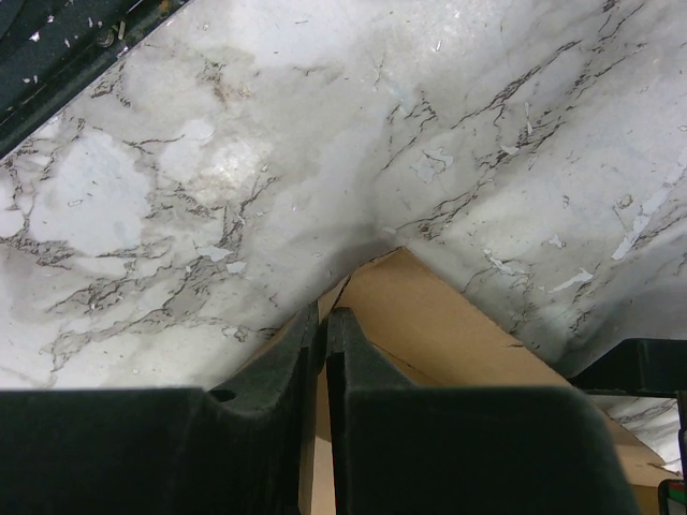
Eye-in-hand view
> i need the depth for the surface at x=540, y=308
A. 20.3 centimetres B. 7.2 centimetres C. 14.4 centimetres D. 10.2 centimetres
A. 20.3 centimetres
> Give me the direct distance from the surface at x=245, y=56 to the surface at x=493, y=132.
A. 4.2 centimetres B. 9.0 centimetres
B. 9.0 centimetres
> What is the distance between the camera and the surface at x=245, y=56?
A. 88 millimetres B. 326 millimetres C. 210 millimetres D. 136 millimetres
D. 136 millimetres
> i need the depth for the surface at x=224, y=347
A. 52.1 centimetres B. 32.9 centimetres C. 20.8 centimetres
C. 20.8 centimetres
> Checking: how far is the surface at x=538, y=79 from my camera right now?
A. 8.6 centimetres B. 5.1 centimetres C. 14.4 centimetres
C. 14.4 centimetres
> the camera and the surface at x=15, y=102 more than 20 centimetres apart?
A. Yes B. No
B. No
